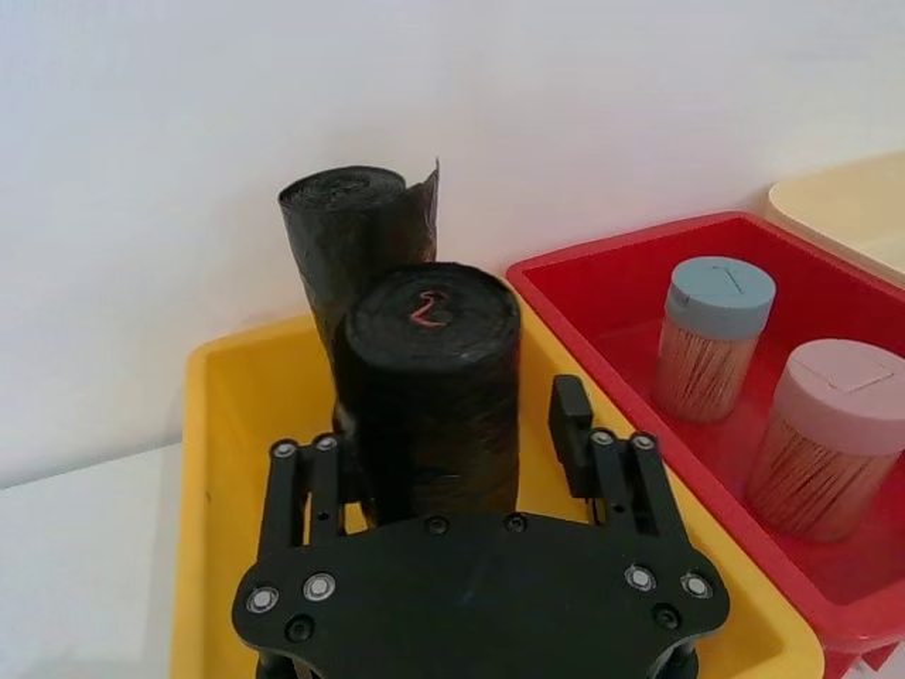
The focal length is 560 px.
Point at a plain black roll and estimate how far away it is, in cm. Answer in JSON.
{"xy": [347, 214], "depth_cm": 19.4}
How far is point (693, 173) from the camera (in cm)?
36.7
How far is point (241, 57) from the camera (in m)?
0.251
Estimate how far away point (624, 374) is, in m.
0.355
